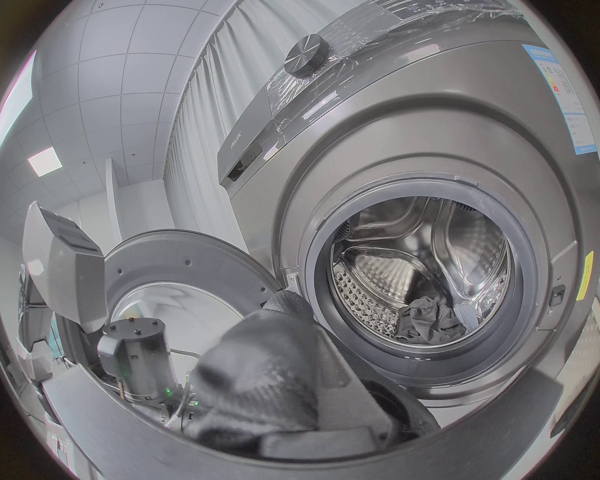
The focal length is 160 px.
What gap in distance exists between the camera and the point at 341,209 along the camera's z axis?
0.609 feet

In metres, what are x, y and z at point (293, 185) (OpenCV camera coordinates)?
(-0.010, -0.077, 0.222)

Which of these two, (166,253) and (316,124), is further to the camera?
(166,253)

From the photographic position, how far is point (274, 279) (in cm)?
29.2

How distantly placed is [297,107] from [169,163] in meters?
3.95

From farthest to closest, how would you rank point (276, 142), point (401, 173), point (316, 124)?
point (276, 142)
point (316, 124)
point (401, 173)

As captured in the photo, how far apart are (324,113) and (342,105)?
2.3 cm

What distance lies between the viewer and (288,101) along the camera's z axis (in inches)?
6.36

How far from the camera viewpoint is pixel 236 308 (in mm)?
246

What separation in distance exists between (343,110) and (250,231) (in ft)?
0.87

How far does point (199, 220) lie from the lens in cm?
193.3

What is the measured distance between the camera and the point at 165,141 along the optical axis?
7.405 feet

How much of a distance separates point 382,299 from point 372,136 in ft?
1.66

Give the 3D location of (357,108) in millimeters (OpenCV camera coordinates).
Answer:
(55, -129, 129)

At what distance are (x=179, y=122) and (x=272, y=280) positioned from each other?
309.0 cm

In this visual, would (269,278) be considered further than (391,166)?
Yes

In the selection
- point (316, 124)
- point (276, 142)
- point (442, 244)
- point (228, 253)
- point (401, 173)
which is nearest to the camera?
point (401, 173)

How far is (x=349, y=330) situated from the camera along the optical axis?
29.5cm

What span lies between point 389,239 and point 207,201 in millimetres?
1768

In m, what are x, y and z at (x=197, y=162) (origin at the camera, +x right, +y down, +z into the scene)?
(-1.188, -0.885, 1.576)

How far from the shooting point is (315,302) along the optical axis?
0.27 meters

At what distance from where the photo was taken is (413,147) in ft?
0.39

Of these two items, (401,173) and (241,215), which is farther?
(241,215)
